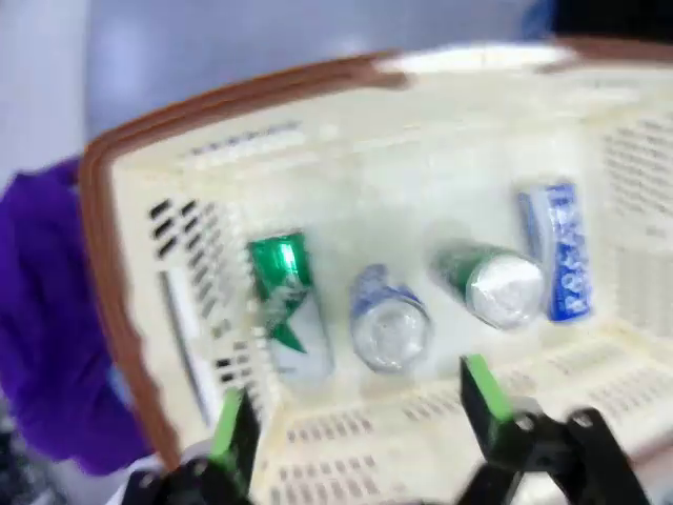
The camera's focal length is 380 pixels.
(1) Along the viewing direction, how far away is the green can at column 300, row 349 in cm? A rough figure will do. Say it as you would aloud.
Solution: thirty-four centimetres
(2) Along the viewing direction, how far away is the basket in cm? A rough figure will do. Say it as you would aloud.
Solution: thirty centimetres
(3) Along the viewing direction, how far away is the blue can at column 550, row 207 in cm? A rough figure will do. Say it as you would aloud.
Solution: twenty-nine centimetres
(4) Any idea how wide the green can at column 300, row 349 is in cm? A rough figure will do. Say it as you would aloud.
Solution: five centimetres
